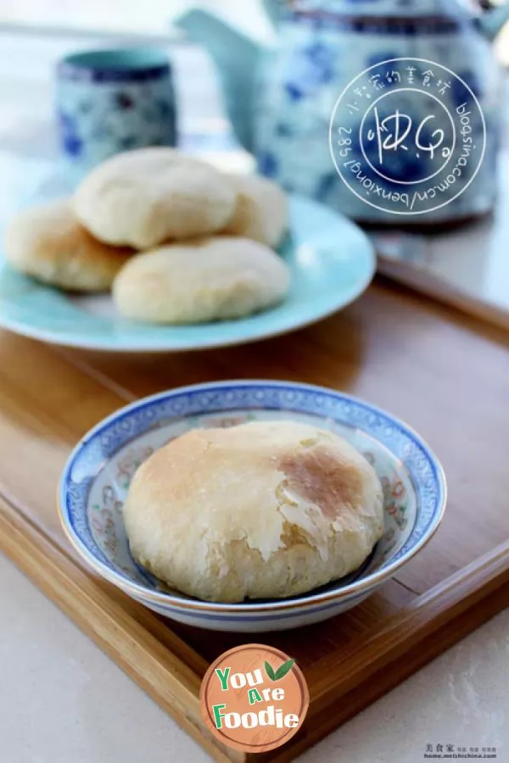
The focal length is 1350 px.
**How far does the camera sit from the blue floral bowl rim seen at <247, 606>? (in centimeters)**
38.7 cm.

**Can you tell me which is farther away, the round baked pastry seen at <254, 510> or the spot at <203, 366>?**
The spot at <203, 366>.

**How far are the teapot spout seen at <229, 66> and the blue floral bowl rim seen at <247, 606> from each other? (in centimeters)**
38.7 cm.

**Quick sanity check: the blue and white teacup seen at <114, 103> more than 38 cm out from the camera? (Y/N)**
Y.

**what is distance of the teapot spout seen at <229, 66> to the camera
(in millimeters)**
699 mm.

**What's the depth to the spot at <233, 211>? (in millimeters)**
603 mm.

